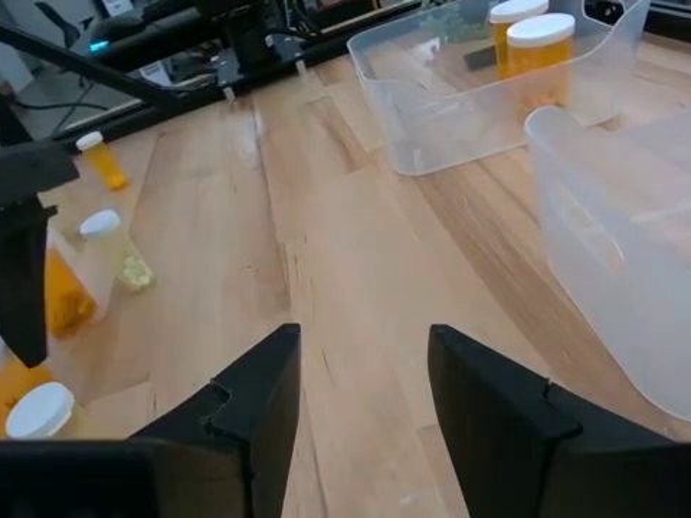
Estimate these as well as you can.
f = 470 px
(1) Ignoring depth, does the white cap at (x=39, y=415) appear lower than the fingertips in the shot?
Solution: yes
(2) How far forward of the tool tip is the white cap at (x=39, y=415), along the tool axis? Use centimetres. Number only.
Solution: 6
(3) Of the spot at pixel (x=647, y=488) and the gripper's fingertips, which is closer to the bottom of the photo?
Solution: the spot at pixel (x=647, y=488)
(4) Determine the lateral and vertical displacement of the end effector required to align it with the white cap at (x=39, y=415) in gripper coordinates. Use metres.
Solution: 0.13 to the left, 0.07 down
